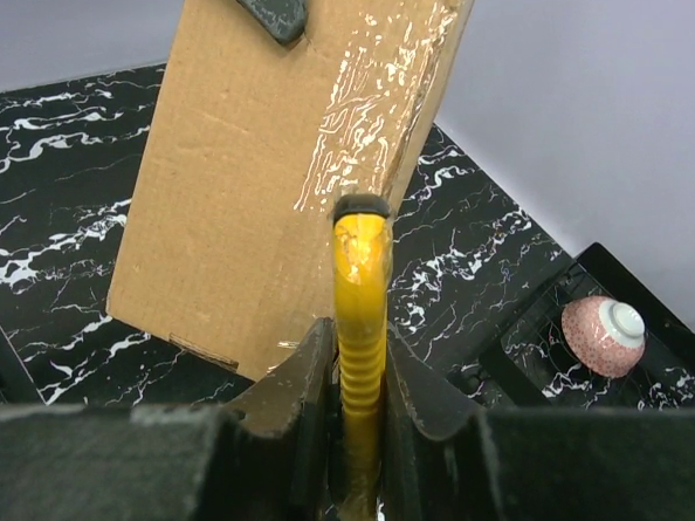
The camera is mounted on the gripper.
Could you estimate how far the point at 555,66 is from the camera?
0.651 meters
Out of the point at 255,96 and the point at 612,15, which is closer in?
the point at 255,96
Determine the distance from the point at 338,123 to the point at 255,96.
0.032 meters
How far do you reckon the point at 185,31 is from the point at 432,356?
0.470 meters
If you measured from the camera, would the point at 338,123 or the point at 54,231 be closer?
the point at 338,123
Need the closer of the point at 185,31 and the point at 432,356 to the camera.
the point at 185,31
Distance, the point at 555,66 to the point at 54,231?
0.681 meters
